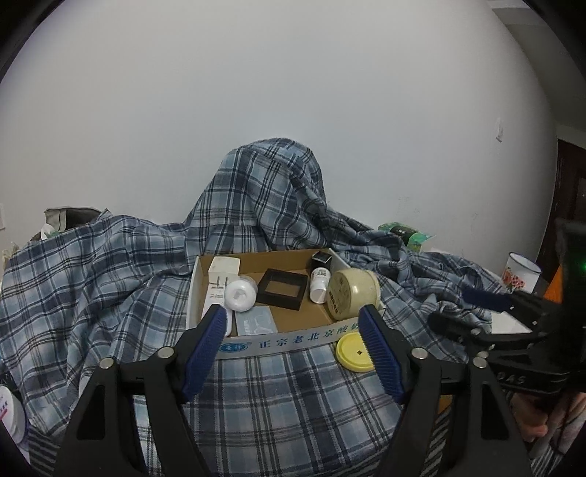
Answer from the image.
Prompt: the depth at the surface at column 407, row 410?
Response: 4.5 centimeters

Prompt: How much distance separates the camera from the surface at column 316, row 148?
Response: 49.1 centimeters

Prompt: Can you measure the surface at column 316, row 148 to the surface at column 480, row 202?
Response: 86.4 centimeters

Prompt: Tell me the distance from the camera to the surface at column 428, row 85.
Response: 47.0 centimeters

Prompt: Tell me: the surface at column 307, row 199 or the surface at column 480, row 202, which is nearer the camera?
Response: the surface at column 307, row 199

